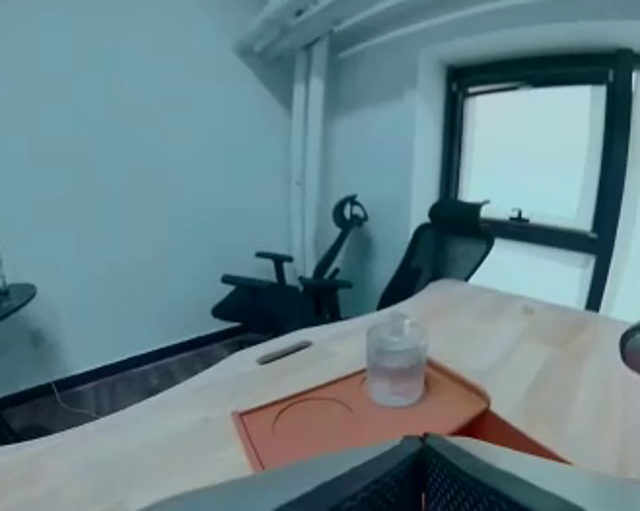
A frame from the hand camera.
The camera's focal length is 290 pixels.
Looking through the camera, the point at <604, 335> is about 47 cm away.
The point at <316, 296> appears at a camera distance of 148 cm.
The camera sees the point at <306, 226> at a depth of 184 cm.
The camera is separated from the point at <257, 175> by 206 cm.
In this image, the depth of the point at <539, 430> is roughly 27 cm.
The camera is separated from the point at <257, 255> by 191 cm.
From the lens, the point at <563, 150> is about 104 cm away.
